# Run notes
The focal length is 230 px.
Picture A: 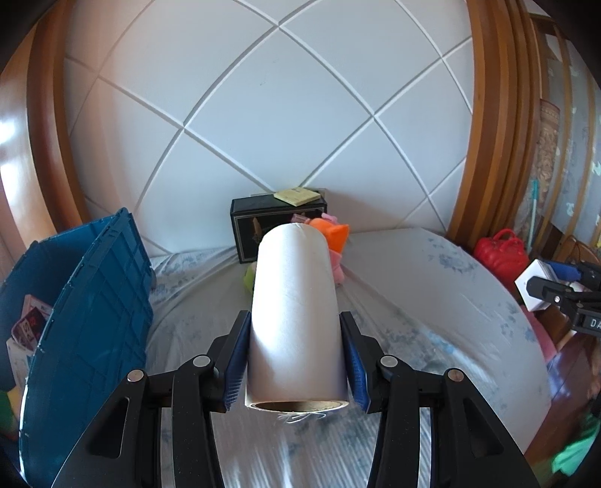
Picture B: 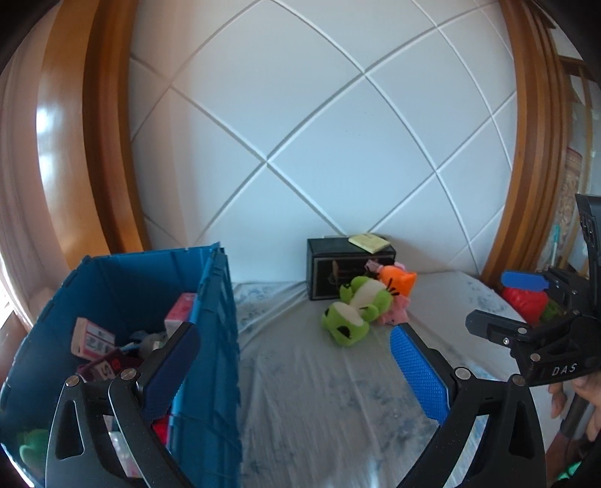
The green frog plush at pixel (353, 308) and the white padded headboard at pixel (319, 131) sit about 52.8 cm from each other.
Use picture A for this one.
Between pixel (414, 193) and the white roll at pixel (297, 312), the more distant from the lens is pixel (414, 193).
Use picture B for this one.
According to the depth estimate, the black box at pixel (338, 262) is 70.7 cm from the camera.
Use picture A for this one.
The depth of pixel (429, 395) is 6.1 cm.
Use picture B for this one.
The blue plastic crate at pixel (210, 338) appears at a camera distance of 29.7 cm.
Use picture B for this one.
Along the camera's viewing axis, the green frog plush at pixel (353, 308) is 61.7 cm out.
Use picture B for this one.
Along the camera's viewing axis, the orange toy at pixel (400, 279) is 62.8 cm out.
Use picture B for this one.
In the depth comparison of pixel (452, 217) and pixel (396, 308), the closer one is pixel (396, 308).
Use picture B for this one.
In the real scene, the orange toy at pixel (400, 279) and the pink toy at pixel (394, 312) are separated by 10.5 cm, point to point.
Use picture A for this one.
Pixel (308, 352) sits 8.8 cm from the camera.
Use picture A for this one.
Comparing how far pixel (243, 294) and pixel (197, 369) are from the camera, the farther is pixel (243, 294).
